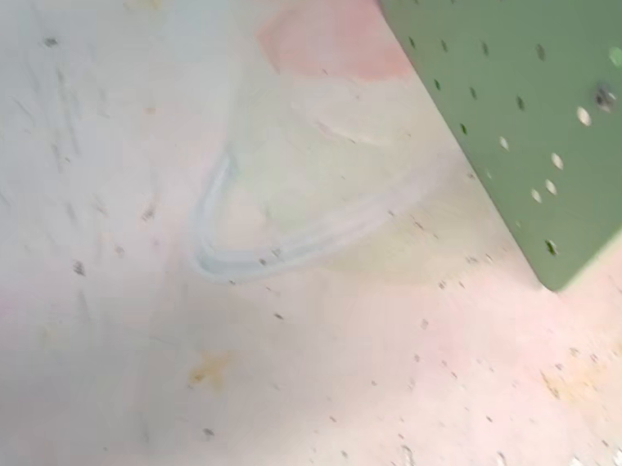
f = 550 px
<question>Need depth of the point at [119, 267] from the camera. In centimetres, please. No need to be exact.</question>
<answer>31</answer>
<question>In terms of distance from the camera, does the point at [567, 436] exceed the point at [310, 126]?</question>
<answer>No</answer>
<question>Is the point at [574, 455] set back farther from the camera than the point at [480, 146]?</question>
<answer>No</answer>
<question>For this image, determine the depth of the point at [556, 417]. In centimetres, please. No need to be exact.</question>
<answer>25</answer>
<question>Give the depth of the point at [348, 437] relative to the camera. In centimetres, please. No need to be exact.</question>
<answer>26</answer>
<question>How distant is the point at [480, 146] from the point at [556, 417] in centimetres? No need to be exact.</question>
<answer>14</answer>
